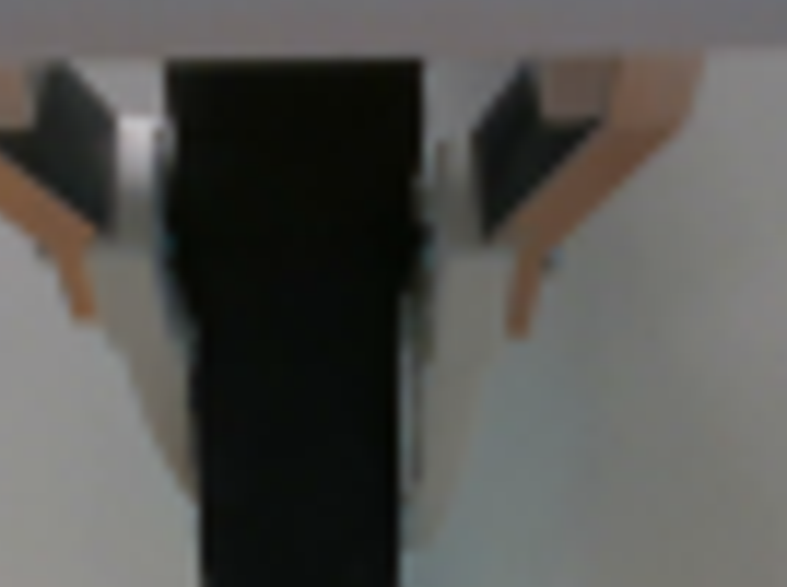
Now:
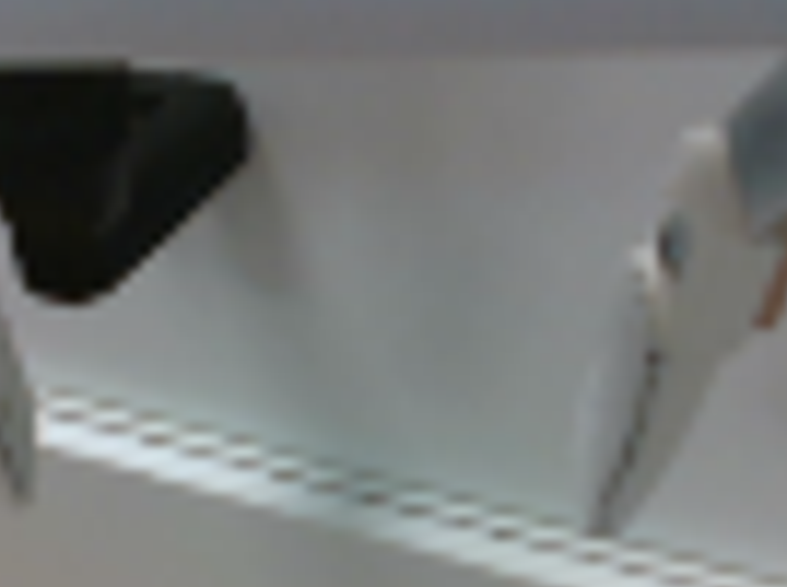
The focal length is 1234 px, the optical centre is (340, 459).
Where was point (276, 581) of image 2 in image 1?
out of view
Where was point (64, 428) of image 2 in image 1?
out of view
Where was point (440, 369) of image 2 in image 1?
out of view
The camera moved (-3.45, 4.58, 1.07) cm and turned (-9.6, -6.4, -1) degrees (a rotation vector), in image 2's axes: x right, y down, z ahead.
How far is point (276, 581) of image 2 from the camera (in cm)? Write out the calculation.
Same point in image 1: out of view, so can't triangulate
Depth by eye ≈ 36.5 cm
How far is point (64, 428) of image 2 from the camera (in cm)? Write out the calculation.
Same point in image 1: out of view, so can't triangulate
Depth by eye ≈ 36.9 cm
